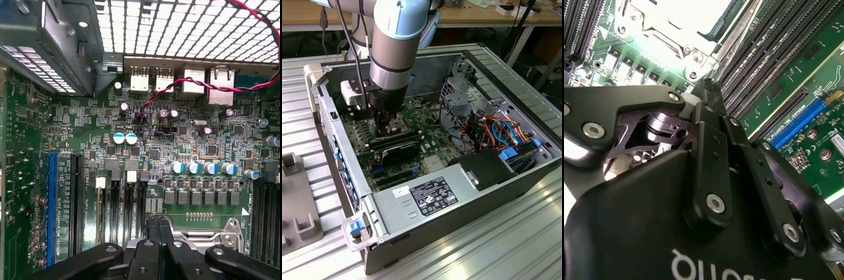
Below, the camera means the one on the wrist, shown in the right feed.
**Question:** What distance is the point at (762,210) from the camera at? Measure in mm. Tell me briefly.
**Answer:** The depth of the point at (762,210) is 81 millimetres.

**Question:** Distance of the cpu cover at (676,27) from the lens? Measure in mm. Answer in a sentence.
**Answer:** The camera is separated from the cpu cover at (676,27) by 141 millimetres.

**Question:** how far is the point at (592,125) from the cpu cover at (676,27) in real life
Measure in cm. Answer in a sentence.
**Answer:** The segment joining the cpu cover at (676,27) and the point at (592,125) has a length of 9.6 centimetres.

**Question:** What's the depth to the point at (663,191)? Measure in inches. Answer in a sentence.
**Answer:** Looking through the camera, the point at (663,191) is about 2.8 inches away.

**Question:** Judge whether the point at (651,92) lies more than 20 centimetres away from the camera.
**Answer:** No.

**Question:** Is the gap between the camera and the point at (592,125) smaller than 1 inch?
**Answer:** No.

